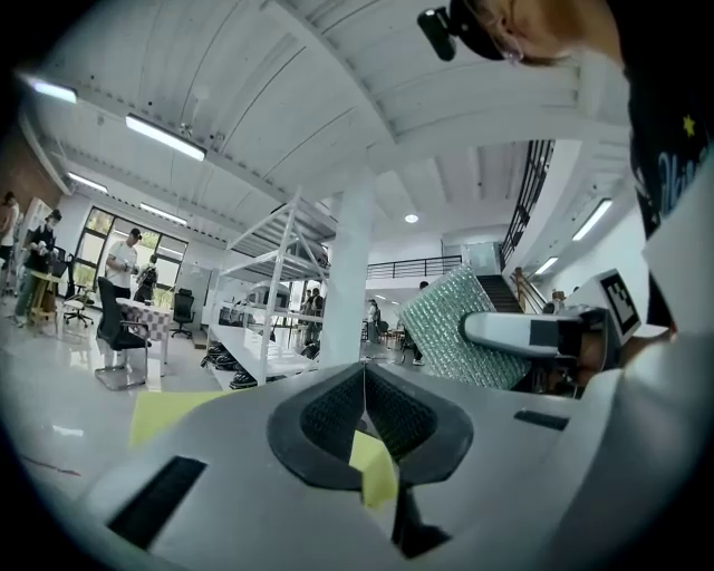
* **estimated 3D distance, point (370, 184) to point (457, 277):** 186 centimeters
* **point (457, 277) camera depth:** 14 centimeters
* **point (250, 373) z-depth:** 98 centimeters
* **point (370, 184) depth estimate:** 166 centimeters
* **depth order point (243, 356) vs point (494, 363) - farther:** Point (243, 356)
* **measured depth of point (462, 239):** 728 centimeters
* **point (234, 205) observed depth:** 292 centimeters
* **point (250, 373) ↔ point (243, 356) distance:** 31 centimeters
